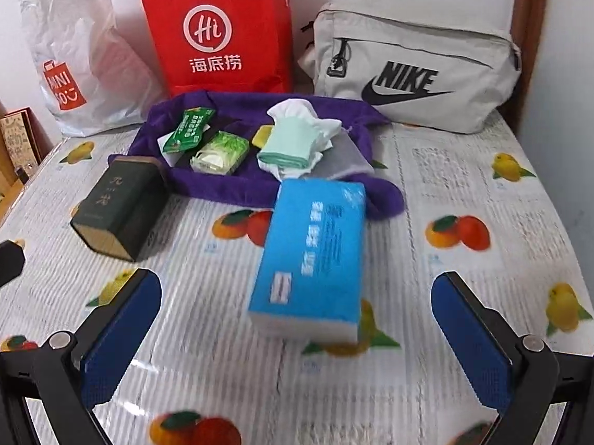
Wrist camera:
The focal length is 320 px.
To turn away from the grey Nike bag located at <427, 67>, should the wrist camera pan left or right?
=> Left
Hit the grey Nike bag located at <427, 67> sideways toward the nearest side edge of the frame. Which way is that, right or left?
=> Right
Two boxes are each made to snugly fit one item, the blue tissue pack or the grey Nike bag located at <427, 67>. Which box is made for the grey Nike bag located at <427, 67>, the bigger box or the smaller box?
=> The bigger box
